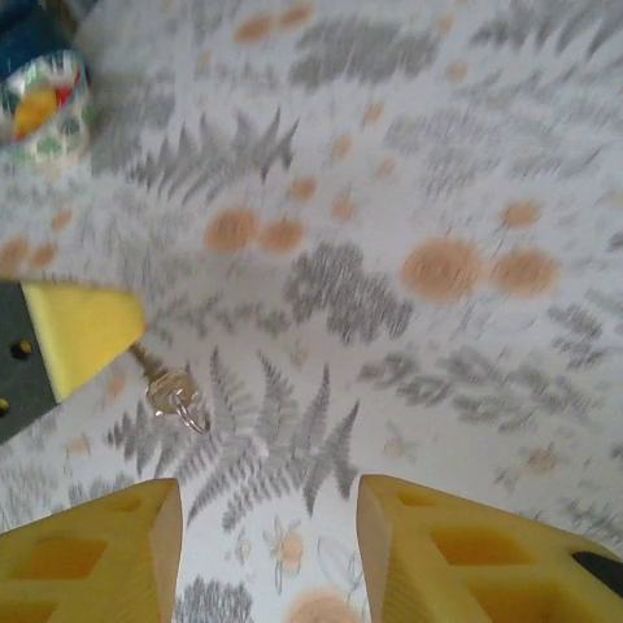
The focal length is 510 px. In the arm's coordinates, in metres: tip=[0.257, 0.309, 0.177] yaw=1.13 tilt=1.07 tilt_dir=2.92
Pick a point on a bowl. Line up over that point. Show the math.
Bowl: at (61, 139)
Where the gripper would land: (409, 581)
Gap right in the image ≈ -0.230 m
Gap up in the image ≈ 0.348 m
Image right, in the arm's axes = (cos(yaw), sin(yaw)) = (cos(1.13), sin(1.13)) = (0.427, 0.904)
Image up, in the arm's axes = (-sin(yaw), cos(yaw)) = (-0.904, 0.427)
Move = gap right × image right + gap up × image up = -0.230 × (0.427, 0.904) + 0.348 × (-0.904, 0.427) = (-0.413, -0.059) m
New position = tip + move = (0.257, 0.309) + (-0.413, -0.059) = (-0.156, 0.250) m
Distance to move = √((-0.413)² + (-0.059)²) = 0.417 m
Already lined up (within 0.02 m)? 0.417 ≥ 0.02, so no
